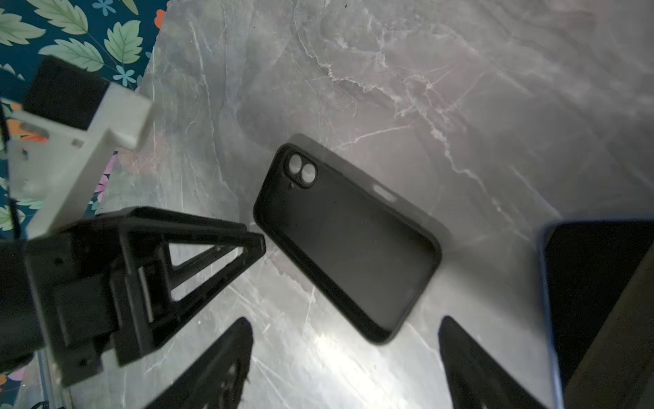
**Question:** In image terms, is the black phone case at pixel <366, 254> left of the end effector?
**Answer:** no

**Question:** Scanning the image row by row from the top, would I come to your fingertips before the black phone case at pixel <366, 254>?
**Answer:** no

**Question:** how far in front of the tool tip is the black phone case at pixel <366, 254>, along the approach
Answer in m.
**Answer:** 0.064 m

